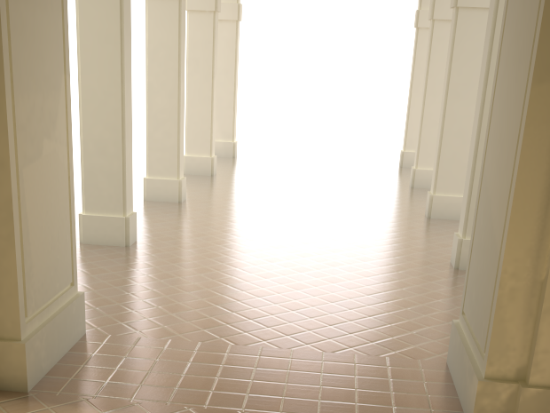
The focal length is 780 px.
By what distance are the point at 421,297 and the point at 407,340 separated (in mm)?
1685

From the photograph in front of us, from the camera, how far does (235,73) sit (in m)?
22.2

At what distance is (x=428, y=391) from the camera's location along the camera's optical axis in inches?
257

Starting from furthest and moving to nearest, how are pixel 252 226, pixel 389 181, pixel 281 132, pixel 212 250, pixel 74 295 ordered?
pixel 281 132 → pixel 389 181 → pixel 252 226 → pixel 212 250 → pixel 74 295

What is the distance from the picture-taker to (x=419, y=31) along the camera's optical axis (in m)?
21.6

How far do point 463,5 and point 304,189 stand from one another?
5.09 meters

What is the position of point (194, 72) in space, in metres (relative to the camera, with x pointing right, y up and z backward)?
(-1.83, 2.97, -18.42)

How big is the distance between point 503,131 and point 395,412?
2299 millimetres

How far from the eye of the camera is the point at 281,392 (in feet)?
20.8

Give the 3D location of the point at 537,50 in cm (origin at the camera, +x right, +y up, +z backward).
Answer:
(169, 98, -536)

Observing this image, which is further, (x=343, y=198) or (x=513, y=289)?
(x=343, y=198)

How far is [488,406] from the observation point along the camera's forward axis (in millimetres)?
5733

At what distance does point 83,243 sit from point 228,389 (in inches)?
219

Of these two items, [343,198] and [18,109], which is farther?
[343,198]

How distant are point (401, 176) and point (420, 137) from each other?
2.16 metres

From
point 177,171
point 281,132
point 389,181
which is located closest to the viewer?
point 177,171

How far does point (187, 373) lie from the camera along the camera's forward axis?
662 cm

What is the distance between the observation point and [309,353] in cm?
729

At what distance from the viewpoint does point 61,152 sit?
6873 mm

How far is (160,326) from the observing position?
308 inches

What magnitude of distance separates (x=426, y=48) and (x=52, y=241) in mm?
16644

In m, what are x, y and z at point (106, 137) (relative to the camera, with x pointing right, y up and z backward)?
(-2.33, 0.93, -11.00)

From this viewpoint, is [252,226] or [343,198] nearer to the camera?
[252,226]
